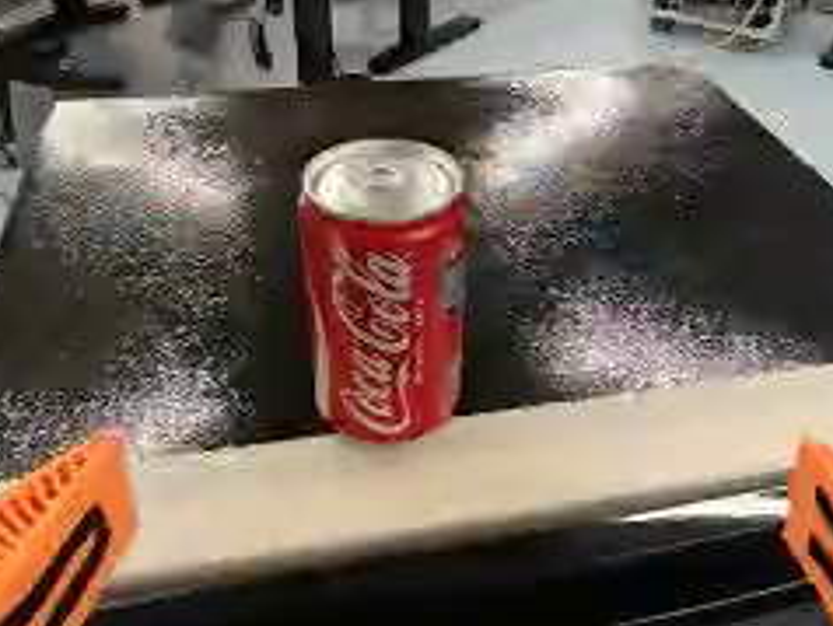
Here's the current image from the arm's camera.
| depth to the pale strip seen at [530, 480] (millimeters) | 308 |
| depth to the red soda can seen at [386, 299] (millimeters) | 278 |
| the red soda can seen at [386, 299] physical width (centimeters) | 5.4 |
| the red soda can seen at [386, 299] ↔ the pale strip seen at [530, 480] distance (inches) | 3.5 |
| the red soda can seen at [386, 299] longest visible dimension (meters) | 0.111 |
